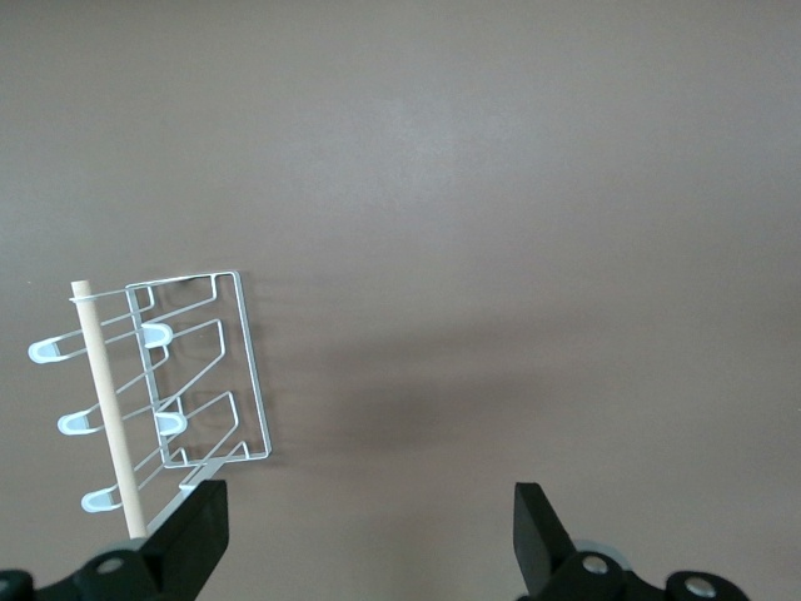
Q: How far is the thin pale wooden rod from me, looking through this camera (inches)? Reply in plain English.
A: The thin pale wooden rod lies at roughly 16.2 in from the camera.
